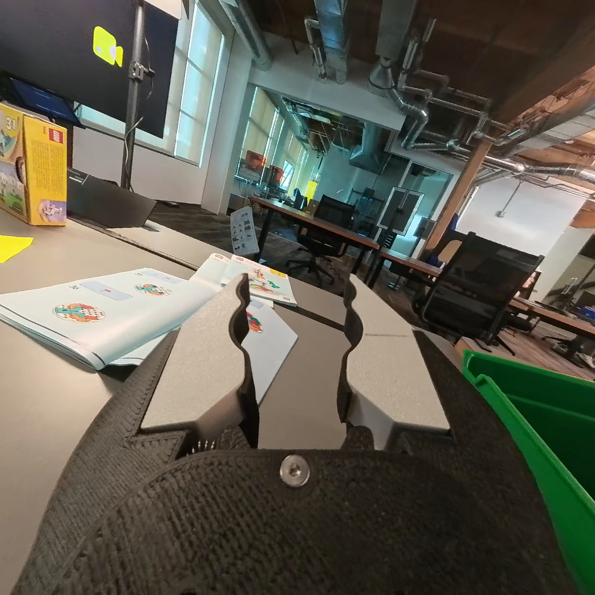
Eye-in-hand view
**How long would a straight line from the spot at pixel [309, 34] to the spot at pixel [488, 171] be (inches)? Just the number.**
157.3

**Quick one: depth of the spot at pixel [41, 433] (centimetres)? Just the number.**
13.7

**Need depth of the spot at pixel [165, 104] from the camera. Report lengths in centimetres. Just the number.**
190.4

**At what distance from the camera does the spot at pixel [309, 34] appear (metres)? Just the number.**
3.504

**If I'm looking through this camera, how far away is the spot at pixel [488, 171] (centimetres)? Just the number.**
485.5

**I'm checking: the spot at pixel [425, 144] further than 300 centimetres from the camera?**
yes

